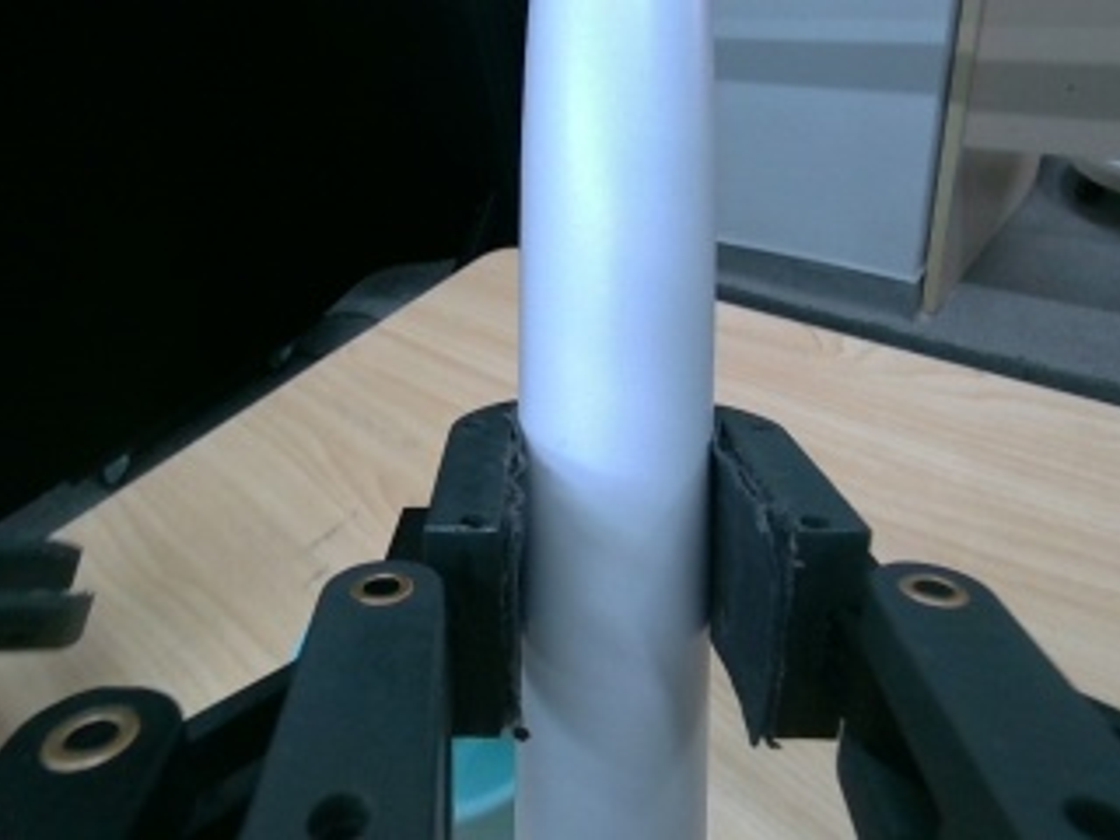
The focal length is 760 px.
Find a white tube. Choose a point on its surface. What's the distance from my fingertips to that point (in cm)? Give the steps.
Where the fingertips would meet: pixel (604, 463), depth ≈ 11.2 cm
White tube: pixel (614, 208), depth ≈ 8.7 cm
Ahead = object depth - fingertip depth = 8.7 - 11.2 = -2.5 cm
Right of the fingertips ≈ -0.1 cm
Down from the fingertips ≈ -3.1 cm
Straight-line distance = sqrt(ahead^2 + right^2 + down^2) = sqrt((-2.5)^2 + (-0.1)^2 + (-3.1)^2) = 4.0 cm
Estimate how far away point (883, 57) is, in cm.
118.7
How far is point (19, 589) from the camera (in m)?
0.33
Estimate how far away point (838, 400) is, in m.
0.40
